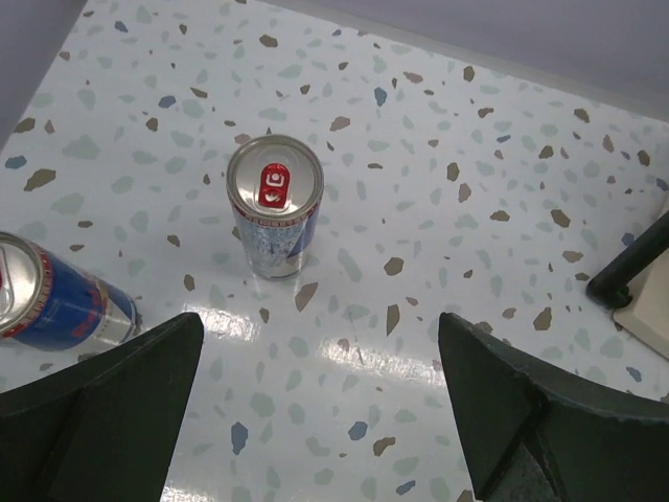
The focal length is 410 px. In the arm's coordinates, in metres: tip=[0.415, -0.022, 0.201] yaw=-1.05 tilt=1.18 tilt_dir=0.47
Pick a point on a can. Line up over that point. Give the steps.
Can: pixel (275, 172)
Going straight down, the gripper lands at: (300, 361)
Gap right in the image ~ -0.021 m
Gap up in the image ~ 0.086 m
Image right, in the arm's axes = (cos(yaw), sin(yaw)) = (cos(-1.05), sin(-1.05)) = (0.498, -0.867)
Image up, in the arm's axes = (-sin(yaw), cos(yaw)) = (0.867, 0.498)
Move = gap right * image right + gap up * image up = -0.021 * (0.498, -0.867) + 0.086 * (0.867, 0.498) = (0.064, 0.061) m
Target = tip + move = (0.415, -0.022) + (0.064, 0.061) = (0.479, 0.039) m
Length of the move = sqrt(0.064**2 + 0.061**2) = 0.088 m
Already lined up (within 0.02 m)? 0.088 >= 0.02, so no
